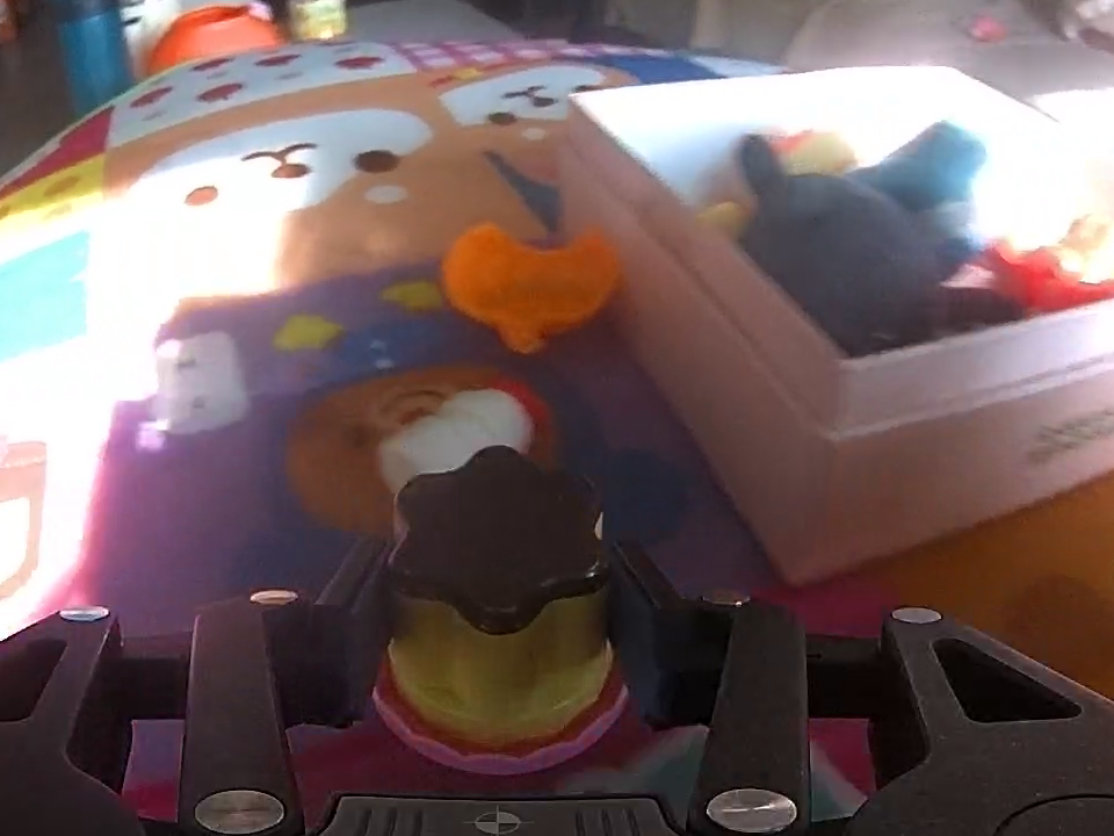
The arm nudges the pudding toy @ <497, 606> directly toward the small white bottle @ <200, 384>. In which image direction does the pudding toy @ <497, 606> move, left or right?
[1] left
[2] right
1
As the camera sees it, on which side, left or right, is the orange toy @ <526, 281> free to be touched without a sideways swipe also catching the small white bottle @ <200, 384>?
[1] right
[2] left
1
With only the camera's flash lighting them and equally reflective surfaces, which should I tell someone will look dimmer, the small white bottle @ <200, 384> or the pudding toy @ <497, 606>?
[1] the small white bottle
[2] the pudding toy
1
